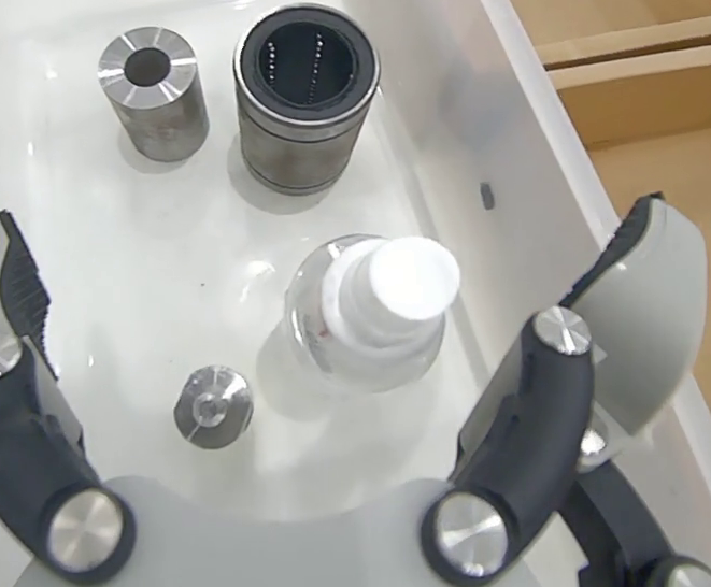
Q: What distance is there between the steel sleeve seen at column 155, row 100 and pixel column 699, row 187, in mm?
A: 260mm
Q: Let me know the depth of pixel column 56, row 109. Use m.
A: 0.221m
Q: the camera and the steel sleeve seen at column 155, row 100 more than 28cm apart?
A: no
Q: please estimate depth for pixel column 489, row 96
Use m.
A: 0.164m
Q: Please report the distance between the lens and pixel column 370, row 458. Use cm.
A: 22.1cm
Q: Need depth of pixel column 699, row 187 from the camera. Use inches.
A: 10.2in
